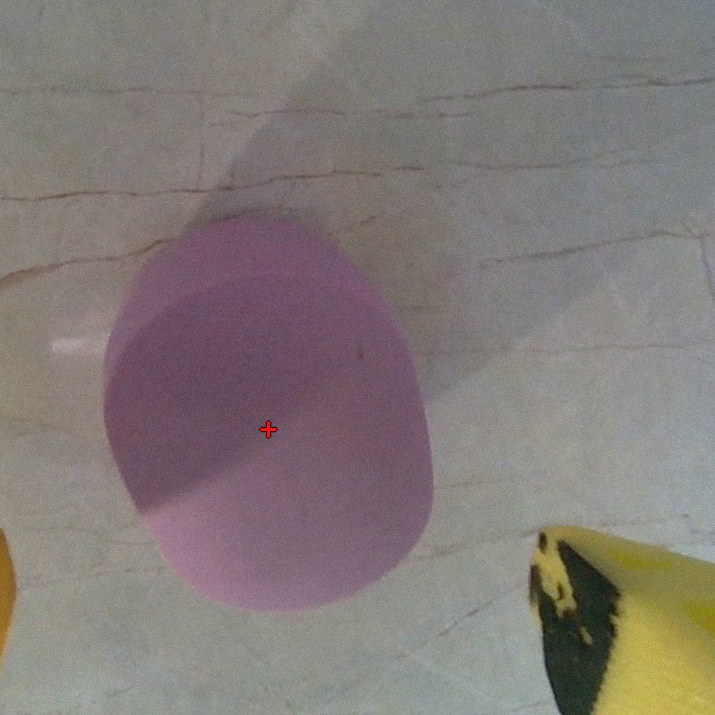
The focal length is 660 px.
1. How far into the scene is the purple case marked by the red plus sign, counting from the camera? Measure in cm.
8.2
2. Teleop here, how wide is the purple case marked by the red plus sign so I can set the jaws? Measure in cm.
3.9
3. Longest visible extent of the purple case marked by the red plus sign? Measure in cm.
5.8
